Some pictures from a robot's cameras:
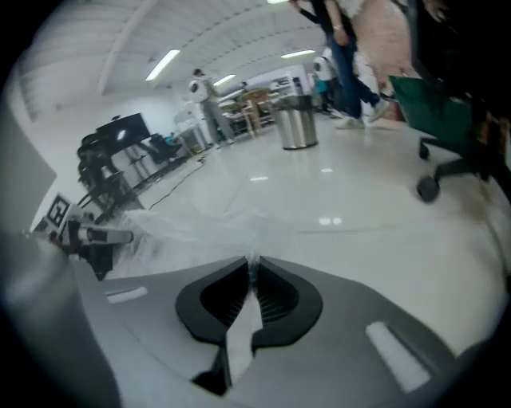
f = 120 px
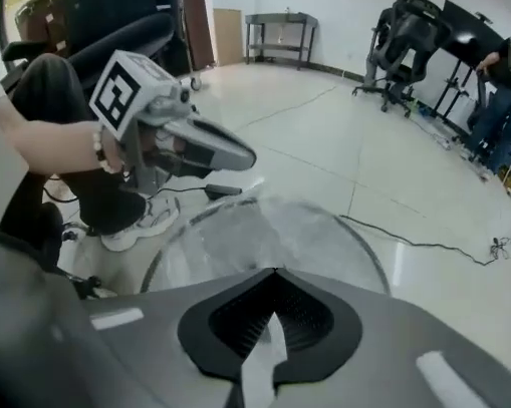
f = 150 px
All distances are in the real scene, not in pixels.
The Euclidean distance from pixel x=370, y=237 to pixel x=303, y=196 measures 0.25 m.
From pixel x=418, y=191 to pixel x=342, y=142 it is 0.44 m.
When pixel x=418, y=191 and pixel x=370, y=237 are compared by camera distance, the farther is pixel x=418, y=191.
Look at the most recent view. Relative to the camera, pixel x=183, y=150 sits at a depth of 0.15 m.
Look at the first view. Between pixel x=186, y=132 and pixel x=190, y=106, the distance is 1.45 m.
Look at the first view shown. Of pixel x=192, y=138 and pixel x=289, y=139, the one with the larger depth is pixel x=192, y=138.
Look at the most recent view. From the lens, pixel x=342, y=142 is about 0.66 m away.
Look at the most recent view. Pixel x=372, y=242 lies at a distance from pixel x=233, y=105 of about 1.13 m.
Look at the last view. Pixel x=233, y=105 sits 0.96 m from the camera.
